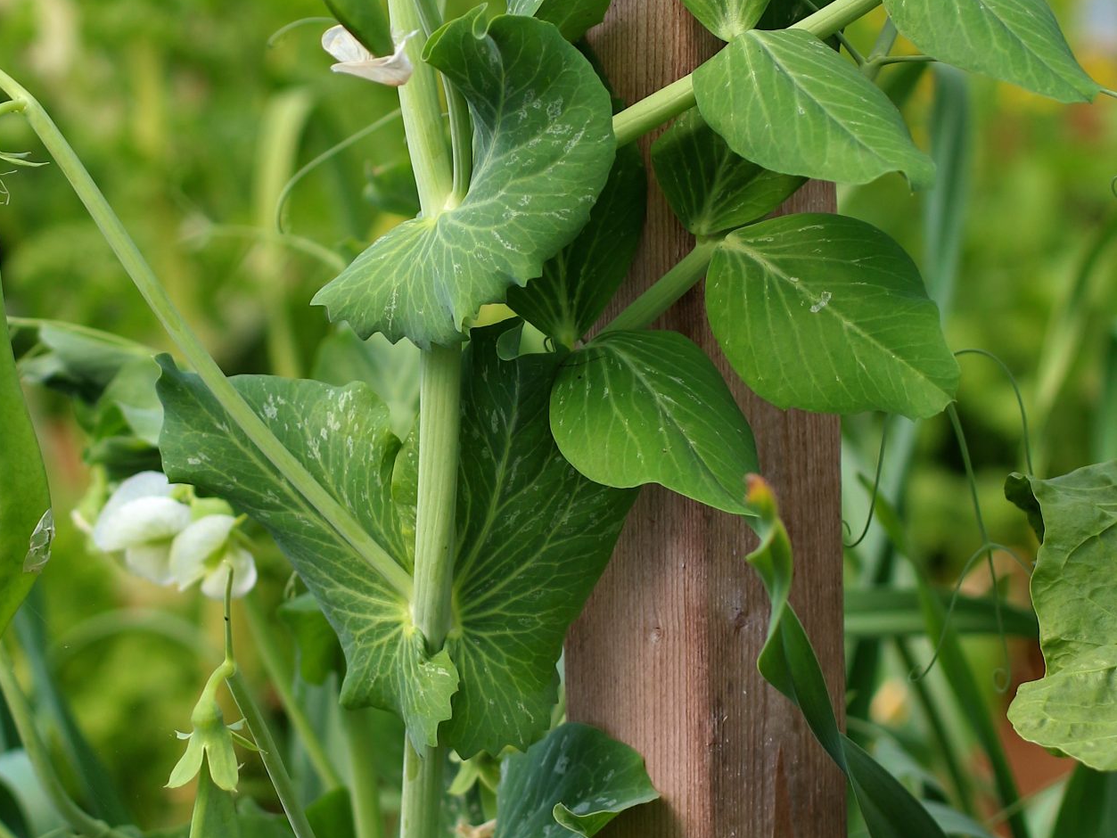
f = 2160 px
1. In the actual world, the green leaf with white speckles at (x=502, y=192) is how far from the broad green leaf at (x=515, y=554)? A rough figure will do.
about 53 millimetres
